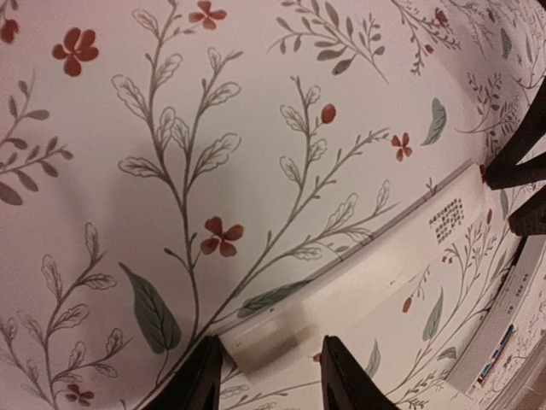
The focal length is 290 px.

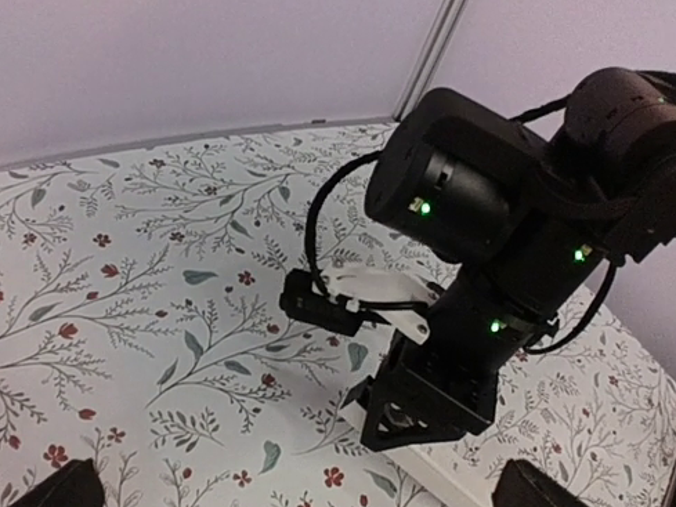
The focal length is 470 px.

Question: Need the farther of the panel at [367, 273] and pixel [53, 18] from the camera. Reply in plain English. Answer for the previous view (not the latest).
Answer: Looks like the panel at [367, 273].

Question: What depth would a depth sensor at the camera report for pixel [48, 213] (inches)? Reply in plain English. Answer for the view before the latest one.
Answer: About 2.9 in from the camera.

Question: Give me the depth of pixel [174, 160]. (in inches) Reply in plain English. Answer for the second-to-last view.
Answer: Roughly 3.4 in.

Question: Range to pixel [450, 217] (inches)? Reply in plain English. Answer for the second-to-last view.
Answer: Approximately 4.9 in.

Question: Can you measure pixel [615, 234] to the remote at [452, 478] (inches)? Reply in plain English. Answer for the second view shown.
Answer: Just about 9.1 in.

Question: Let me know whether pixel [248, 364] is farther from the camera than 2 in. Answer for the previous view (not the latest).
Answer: yes

